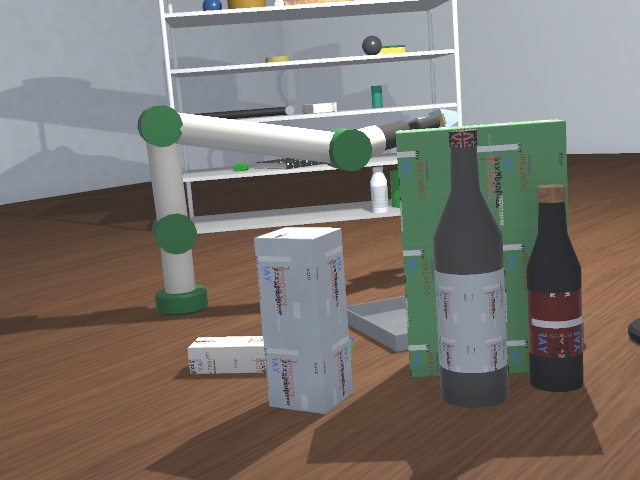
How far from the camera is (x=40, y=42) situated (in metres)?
3.653

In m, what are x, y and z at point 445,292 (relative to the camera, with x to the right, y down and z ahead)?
(0.137, 0.057, 0.876)

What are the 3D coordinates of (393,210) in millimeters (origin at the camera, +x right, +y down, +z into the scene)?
(216, -87, 2367)

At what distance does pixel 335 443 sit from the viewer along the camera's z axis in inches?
32.28

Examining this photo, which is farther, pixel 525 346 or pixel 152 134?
pixel 152 134

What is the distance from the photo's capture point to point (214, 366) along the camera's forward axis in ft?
3.484

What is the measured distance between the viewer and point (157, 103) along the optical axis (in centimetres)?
417.9

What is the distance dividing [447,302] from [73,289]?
1.018m

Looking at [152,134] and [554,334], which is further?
[152,134]

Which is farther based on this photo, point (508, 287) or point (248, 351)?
point (248, 351)

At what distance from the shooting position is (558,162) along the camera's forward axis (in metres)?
0.930

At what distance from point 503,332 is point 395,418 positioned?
5.97 inches

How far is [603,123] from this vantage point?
12.267 ft

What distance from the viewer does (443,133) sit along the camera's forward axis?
36.85 inches

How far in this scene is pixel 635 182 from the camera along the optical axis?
8.701 ft

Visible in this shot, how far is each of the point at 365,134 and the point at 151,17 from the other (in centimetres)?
309.6

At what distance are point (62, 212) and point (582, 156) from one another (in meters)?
2.296
